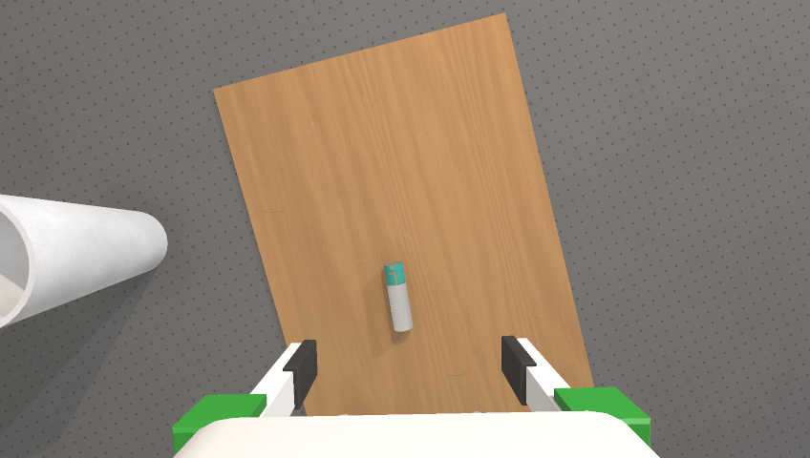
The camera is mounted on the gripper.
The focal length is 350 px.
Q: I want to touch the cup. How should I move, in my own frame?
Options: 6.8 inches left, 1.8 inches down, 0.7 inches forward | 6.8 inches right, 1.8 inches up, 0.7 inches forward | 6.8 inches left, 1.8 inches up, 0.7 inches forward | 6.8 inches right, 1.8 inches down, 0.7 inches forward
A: 6.8 inches left, 1.8 inches up, 0.7 inches forward
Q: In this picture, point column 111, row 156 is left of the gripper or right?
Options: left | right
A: left
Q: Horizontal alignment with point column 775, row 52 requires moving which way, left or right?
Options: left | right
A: right
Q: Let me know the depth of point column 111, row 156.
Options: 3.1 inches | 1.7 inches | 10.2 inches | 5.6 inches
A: 10.2 inches
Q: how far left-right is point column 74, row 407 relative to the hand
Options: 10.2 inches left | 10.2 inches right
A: 10.2 inches left
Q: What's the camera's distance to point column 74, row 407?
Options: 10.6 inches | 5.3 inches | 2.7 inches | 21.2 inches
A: 10.6 inches
